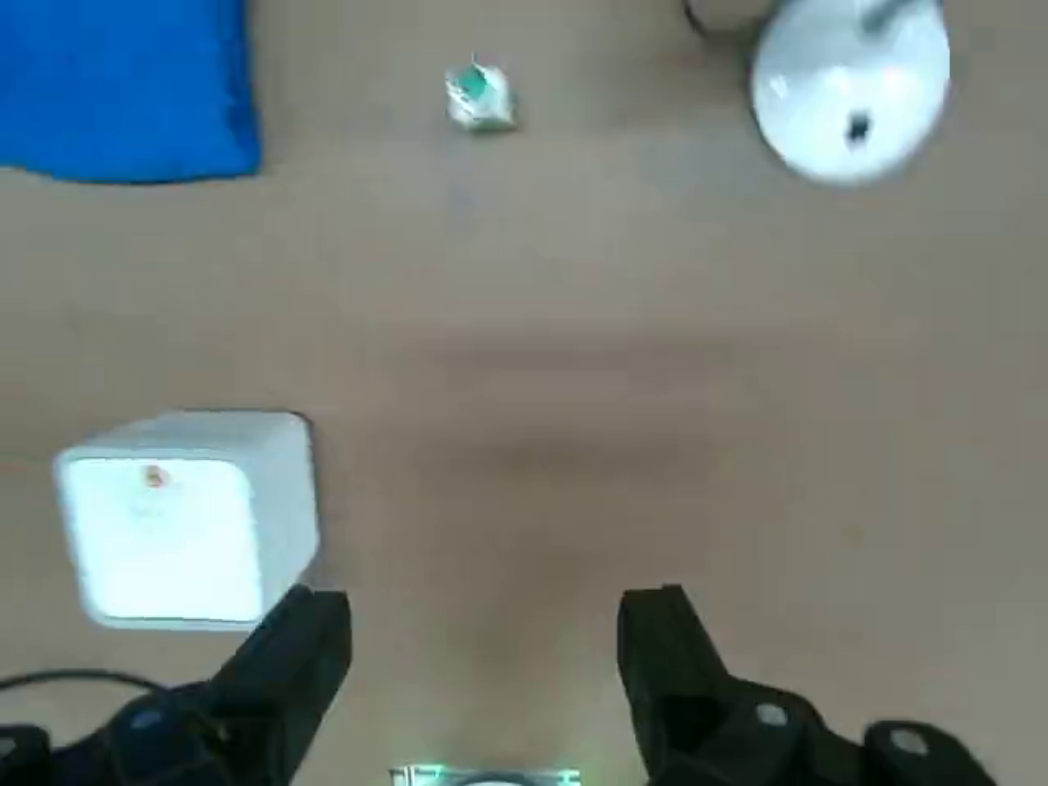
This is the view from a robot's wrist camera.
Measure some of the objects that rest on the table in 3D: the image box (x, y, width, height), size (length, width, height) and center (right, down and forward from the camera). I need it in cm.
white plastic box: [54, 411, 265, 218]; [14.9, 14.4, 12.6]; [-25.7, 9.3, 52.1] cm

